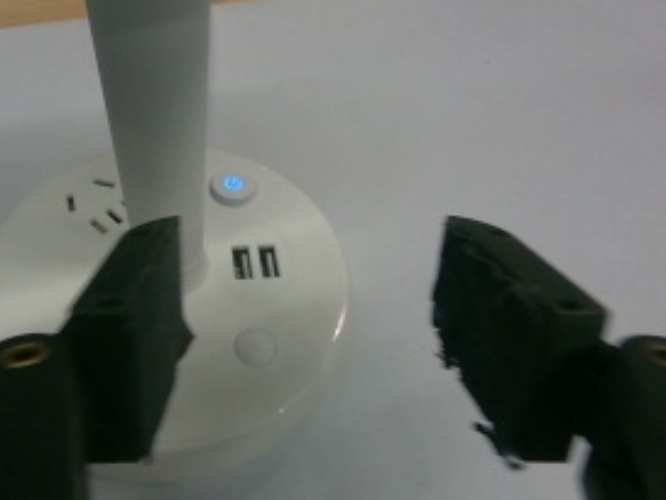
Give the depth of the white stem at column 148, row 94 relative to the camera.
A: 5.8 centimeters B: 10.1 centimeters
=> B
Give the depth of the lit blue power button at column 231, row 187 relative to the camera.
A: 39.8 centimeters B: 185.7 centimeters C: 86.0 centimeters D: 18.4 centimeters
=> D
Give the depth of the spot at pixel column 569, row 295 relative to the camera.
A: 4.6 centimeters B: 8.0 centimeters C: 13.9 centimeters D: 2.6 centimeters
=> B
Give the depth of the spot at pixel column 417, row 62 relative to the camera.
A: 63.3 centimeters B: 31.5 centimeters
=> B
